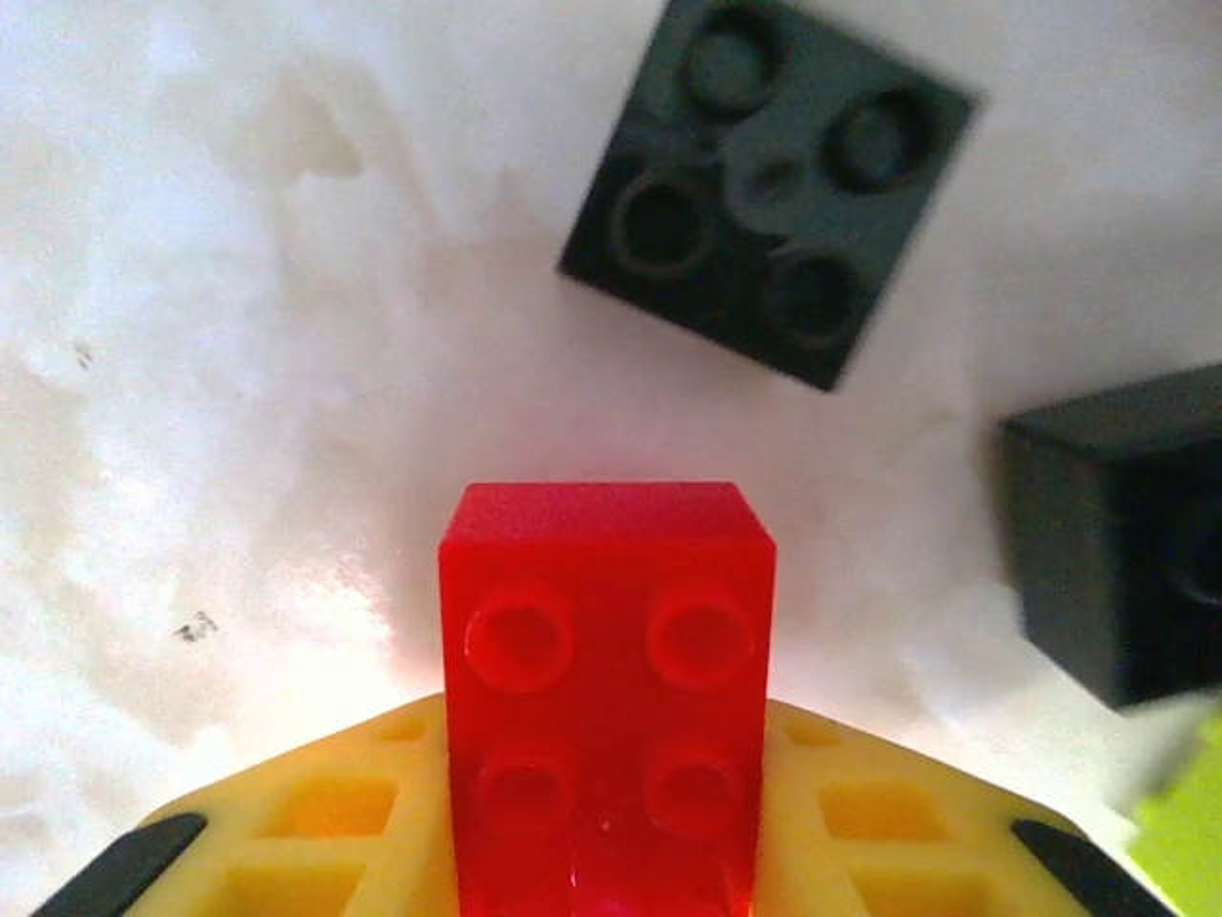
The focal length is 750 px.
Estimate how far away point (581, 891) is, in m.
0.08
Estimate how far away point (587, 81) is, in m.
0.09
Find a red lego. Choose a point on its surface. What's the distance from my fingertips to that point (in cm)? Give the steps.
Where the fingertips would meet: pixel (604, 739), depth ≈ 9.4 cm
Red lego: pixel (608, 606), depth ≈ 7.3 cm
Ahead = object depth − fingertip depth = 7.3 − 9.4 = -2.1 cm
Right of the fingertips ≈ 0.0 cm
Down from the fingertips ≈ -2.1 cm
Straight-line distance = √(ahead² + right² + down²) = √((-2.1)² + 0.0² + (-2.1)²) = 3.0 cm
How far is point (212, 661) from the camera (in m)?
0.10
